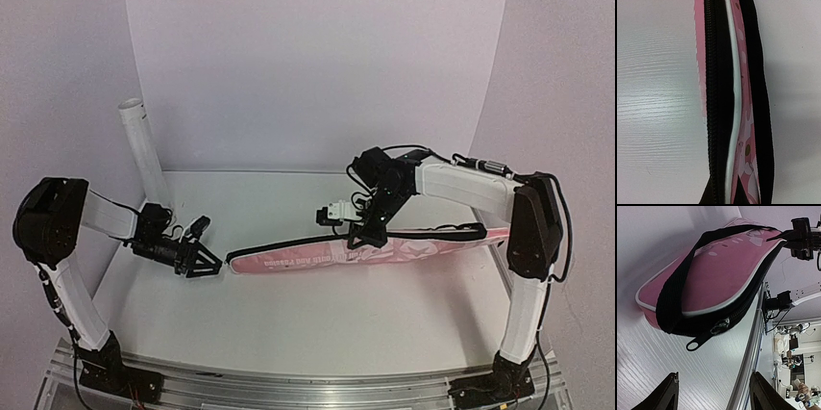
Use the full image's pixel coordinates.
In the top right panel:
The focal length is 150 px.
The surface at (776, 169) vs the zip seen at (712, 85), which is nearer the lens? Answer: zip seen at (712, 85)
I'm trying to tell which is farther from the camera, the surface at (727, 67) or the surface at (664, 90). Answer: surface at (664, 90)
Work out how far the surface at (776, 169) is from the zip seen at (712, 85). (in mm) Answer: 216
